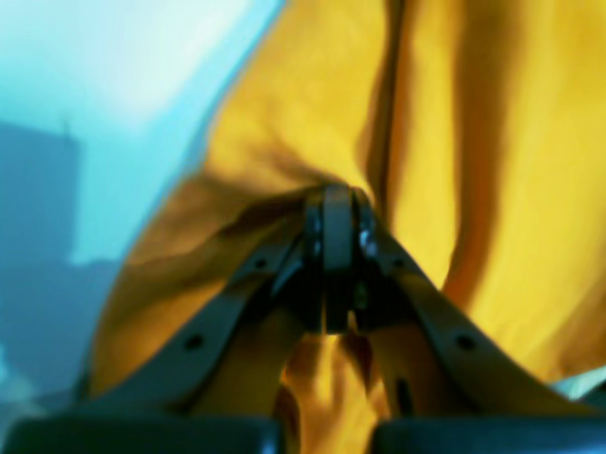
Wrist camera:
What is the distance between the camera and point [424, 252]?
138mm or so.
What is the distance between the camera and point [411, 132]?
121mm or so.
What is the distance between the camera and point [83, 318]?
105mm or so.
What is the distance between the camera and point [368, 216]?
97mm or so.
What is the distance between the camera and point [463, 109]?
127mm or so.
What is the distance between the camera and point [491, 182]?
137mm or so.
